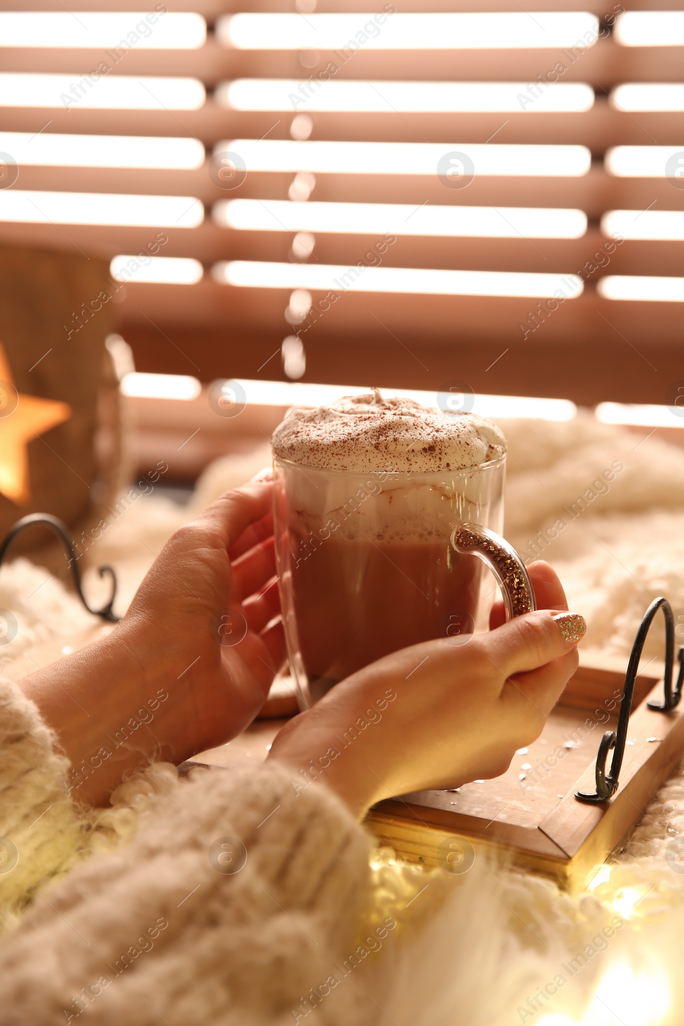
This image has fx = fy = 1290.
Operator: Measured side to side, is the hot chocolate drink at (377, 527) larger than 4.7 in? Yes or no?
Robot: no
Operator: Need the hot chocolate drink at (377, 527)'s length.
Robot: approx. 4.5 in
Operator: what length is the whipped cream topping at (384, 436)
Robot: approx. 3.3 in
